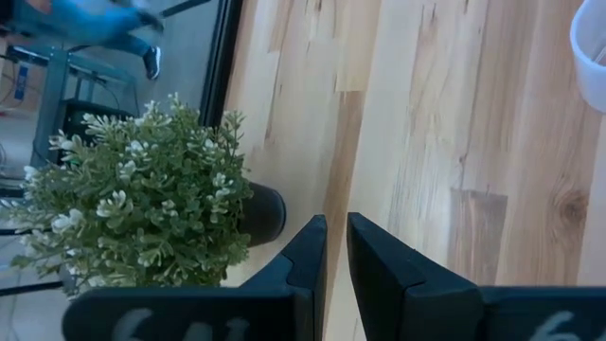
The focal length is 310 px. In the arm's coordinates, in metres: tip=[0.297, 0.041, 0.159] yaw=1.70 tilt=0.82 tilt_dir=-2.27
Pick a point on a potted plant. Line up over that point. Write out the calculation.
Potted plant: pixel (146, 214)
Spot straight below the gripper: (445, 235)
Offset right in the image ≈ -0.139 m
Offset up in the image ≈ 0.013 m
Image right, in the arm's axes = (cos(yaw), sin(yaw)) = (cos(1.70), sin(1.70)) = (-0.129, 0.992)
Image up, in the arm's axes = (-sin(yaw), cos(yaw)) = (-0.992, -0.129)
Move = offset right × image right + offset up × image up = -0.139 × (-0.129, 0.992) + 0.013 × (-0.992, -0.129) = (0.005, -0.140) m
Goal = tip + move = (0.297, 0.041) + (0.005, -0.140) = (0.302, -0.099) m
Length of the move = √(0.005² + (-0.140)²) = 0.140 m
Lined up before the move (within 0.02 m)? 0.140 ≥ 0.02, so no
